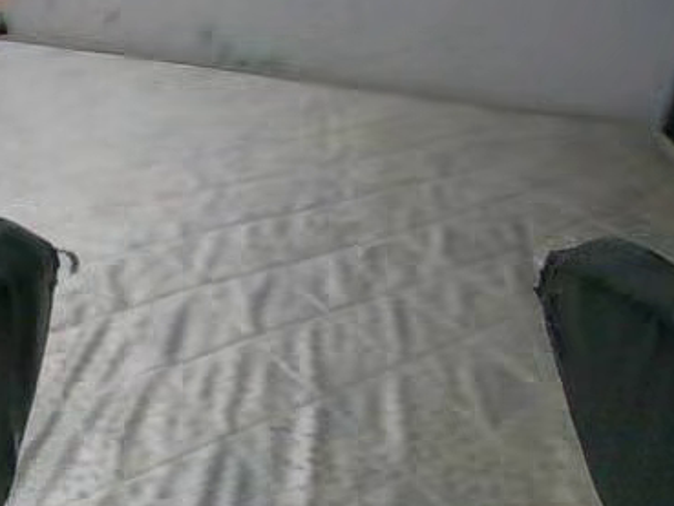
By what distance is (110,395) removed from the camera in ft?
1.982

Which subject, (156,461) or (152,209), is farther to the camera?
(152,209)

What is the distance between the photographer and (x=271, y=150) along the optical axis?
108.3cm

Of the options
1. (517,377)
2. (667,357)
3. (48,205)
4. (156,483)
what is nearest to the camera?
(667,357)

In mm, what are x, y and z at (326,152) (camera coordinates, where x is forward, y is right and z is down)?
(1106, -18, -149)

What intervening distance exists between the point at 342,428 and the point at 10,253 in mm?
560

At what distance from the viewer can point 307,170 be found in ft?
3.427

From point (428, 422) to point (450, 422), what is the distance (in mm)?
20

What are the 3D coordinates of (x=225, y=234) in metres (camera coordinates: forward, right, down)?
(0.855, -0.130, -0.021)

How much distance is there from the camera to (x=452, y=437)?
0.640 metres

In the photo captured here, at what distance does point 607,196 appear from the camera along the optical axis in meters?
1.113

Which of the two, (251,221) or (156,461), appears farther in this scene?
(251,221)

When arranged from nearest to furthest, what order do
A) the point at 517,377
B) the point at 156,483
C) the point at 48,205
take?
the point at 156,483 < the point at 517,377 < the point at 48,205

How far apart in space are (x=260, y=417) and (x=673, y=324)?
56.0 centimetres

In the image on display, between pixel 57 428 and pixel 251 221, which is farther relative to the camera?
pixel 251 221

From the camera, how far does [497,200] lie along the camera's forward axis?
1054 millimetres

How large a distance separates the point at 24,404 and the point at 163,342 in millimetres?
602

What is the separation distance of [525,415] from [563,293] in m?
0.606

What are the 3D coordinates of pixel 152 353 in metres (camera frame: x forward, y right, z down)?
(0.658, -0.166, 0.090)

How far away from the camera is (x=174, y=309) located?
0.719 m

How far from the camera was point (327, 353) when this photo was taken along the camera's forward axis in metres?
0.703

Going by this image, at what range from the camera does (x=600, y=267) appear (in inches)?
3.81

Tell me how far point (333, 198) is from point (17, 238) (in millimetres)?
901
